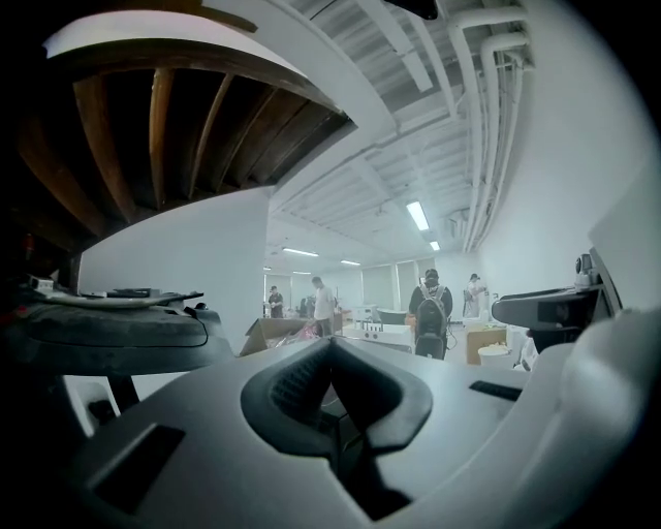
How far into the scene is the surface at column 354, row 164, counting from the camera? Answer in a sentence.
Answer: The camera sees the surface at column 354, row 164 at a depth of 1.52m.
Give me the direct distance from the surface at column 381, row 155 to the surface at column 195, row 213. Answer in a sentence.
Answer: The Euclidean distance from the surface at column 381, row 155 to the surface at column 195, row 213 measures 2.11m.
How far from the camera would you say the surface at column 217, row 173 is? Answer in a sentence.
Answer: From where the picture was taken, the surface at column 217, row 173 is about 1.07m away.
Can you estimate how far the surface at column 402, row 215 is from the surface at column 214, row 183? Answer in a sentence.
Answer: Taking depth into account, the surface at column 214, row 183 and the surface at column 402, row 215 are 2.78m apart.
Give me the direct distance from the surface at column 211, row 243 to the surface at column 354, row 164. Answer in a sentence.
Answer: The surface at column 354, row 164 lies at a distance from the surface at column 211, row 243 of about 1.71m.
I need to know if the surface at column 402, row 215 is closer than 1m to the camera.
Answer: no
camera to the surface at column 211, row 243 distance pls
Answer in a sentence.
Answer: The surface at column 211, row 243 sits 1.35m from the camera.
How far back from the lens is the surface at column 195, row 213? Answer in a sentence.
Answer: The surface at column 195, row 213 sits 1.22m from the camera.
